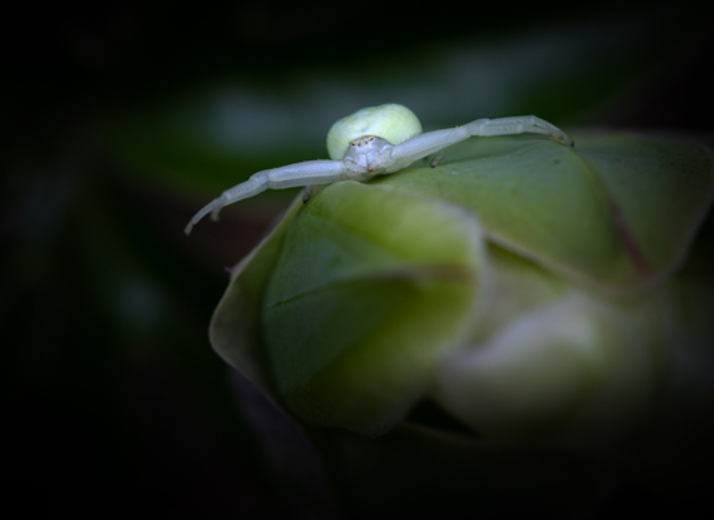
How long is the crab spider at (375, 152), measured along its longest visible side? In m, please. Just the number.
0.026
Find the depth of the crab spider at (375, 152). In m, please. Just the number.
0.059
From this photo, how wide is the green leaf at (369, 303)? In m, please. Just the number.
0.014
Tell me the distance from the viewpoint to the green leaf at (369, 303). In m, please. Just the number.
0.048
